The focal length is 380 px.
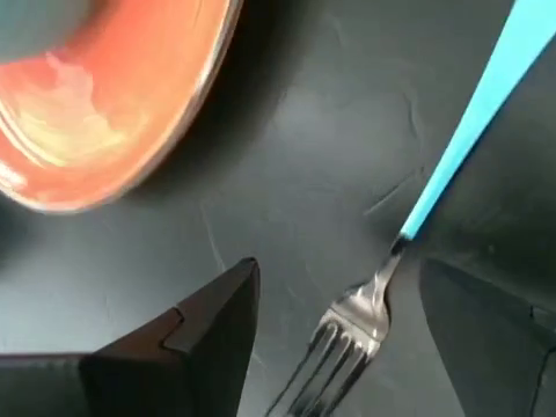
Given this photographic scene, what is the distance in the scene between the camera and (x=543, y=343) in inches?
2.26

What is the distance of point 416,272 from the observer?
141mm

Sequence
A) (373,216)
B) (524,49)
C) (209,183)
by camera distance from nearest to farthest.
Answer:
1. (524,49)
2. (373,216)
3. (209,183)

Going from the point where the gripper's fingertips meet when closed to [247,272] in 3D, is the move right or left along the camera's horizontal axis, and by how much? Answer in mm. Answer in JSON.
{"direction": "left", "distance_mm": 27}

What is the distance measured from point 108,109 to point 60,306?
15.1 centimetres

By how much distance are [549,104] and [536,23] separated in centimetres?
2.6

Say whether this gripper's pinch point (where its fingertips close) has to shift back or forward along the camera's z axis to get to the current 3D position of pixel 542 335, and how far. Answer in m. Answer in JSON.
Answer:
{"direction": "back", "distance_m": 0.048}

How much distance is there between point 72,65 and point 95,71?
0.76 inches

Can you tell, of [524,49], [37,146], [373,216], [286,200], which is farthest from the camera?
[37,146]

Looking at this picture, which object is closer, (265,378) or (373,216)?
(373,216)

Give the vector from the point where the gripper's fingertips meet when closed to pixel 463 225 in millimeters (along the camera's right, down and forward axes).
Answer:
(48, -14, 22)

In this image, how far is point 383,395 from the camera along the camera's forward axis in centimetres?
15.3

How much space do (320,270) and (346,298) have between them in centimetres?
1.6

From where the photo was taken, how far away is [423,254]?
13.8 centimetres

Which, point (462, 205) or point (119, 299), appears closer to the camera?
point (462, 205)

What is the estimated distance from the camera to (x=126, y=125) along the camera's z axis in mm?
201

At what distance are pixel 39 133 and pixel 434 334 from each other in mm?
244

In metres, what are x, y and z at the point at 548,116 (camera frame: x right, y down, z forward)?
(0.087, -0.030, 0.113)

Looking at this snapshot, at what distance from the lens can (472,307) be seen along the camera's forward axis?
7.5 centimetres

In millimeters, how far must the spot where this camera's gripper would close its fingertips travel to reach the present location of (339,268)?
50

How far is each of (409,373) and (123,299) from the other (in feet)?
0.57

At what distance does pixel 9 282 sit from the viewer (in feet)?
1.01

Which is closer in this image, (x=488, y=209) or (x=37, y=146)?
(x=488, y=209)

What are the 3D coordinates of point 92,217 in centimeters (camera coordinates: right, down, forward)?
(-11.6, 0.5, 24.4)

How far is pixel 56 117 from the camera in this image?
0.23 m

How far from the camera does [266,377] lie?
185 mm

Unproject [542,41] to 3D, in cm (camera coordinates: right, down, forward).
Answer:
(8.3, -5.3, 11.1)
